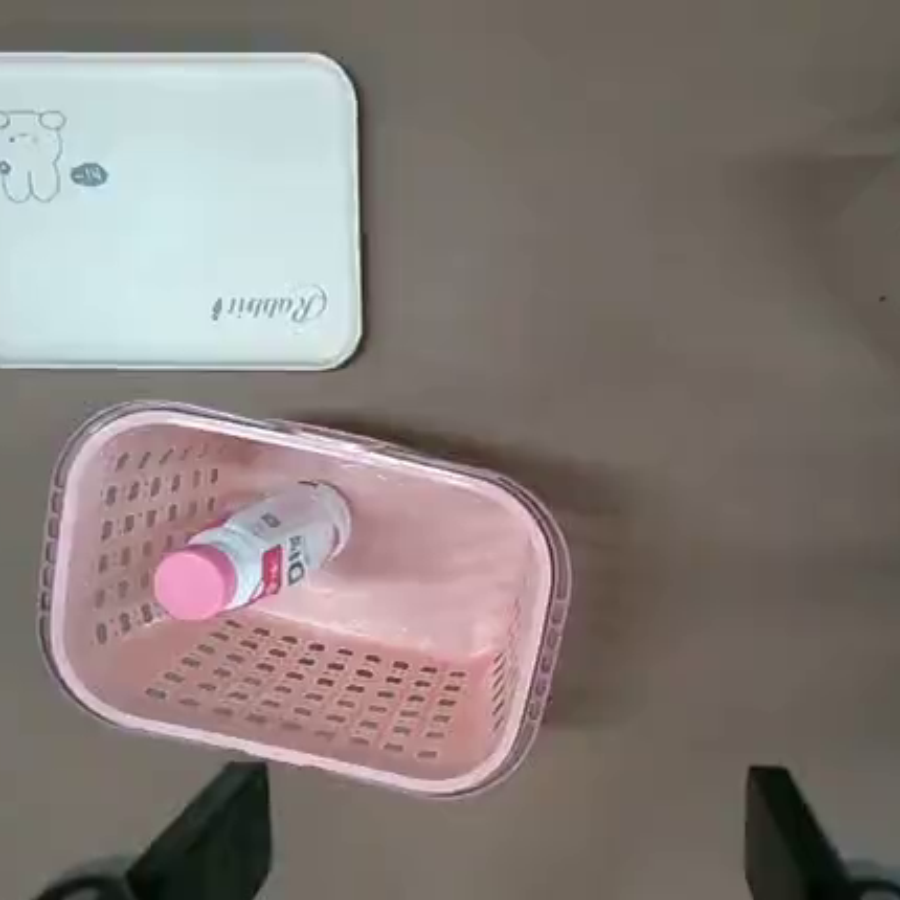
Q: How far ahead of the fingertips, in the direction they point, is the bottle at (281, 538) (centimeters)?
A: 33.1 cm.
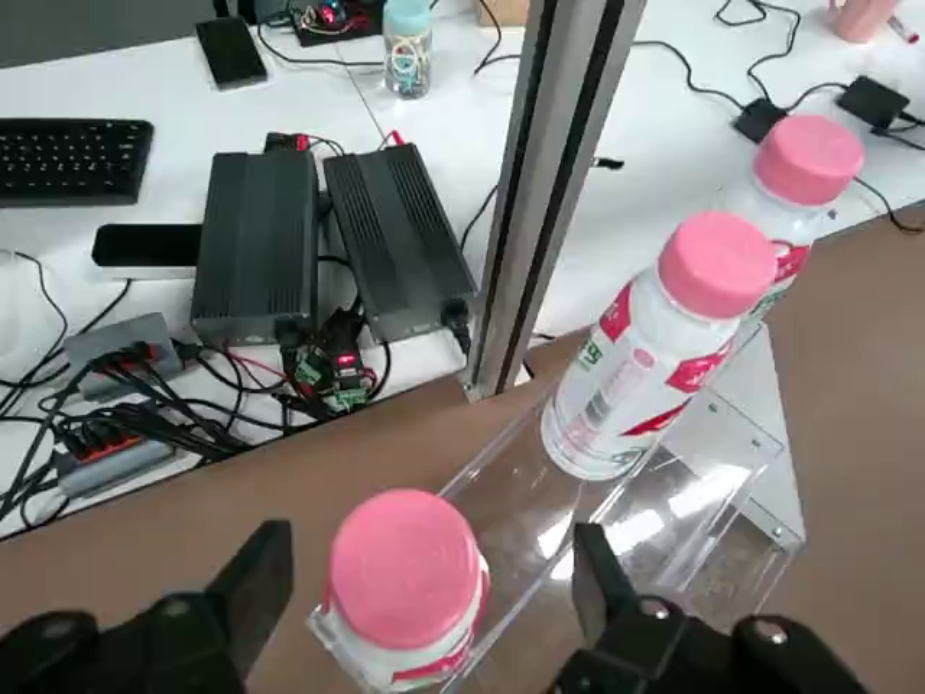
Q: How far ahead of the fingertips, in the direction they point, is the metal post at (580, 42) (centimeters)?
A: 11.3 cm.
